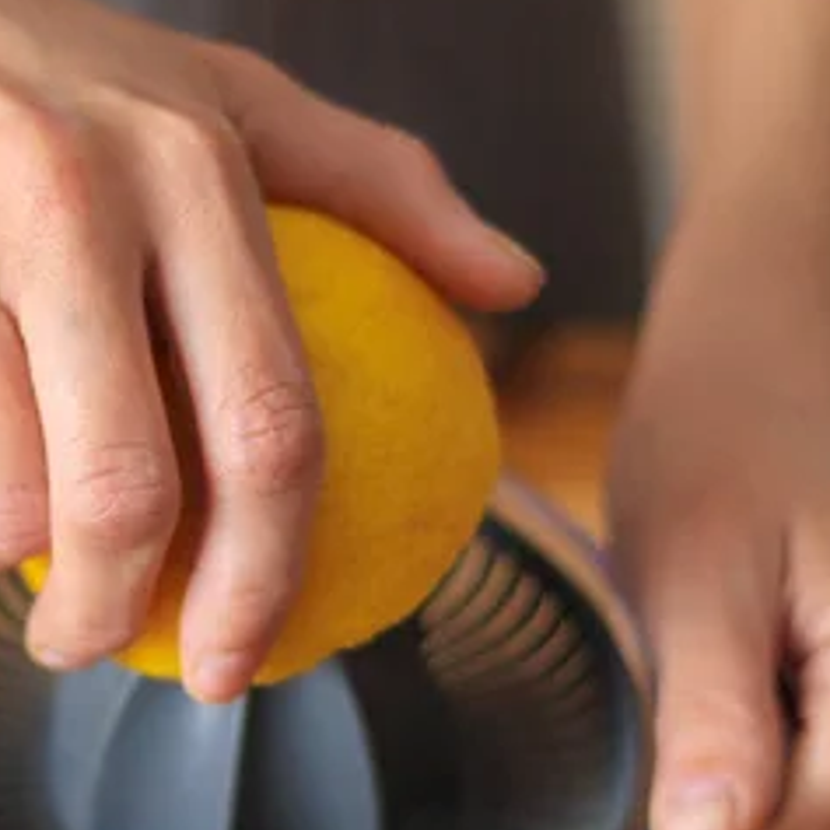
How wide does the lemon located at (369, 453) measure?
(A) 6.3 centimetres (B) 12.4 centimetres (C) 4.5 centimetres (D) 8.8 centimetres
(A)
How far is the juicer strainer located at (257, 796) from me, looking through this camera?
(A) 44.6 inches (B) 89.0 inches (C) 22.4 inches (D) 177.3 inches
(C)
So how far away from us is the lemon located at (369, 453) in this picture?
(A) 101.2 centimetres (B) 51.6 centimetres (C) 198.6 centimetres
(B)
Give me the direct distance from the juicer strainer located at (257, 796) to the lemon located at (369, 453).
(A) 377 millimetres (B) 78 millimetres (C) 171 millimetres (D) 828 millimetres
(B)
